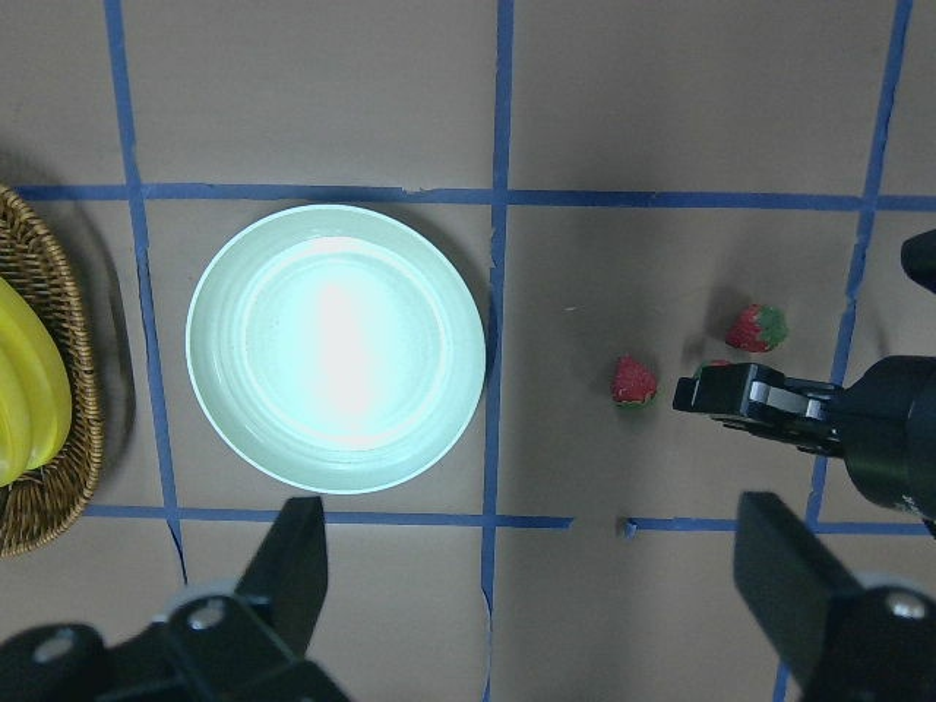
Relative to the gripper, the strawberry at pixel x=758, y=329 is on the right.
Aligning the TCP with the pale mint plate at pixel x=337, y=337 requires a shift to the left.
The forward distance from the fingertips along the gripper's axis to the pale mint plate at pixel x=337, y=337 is 12.0 in.
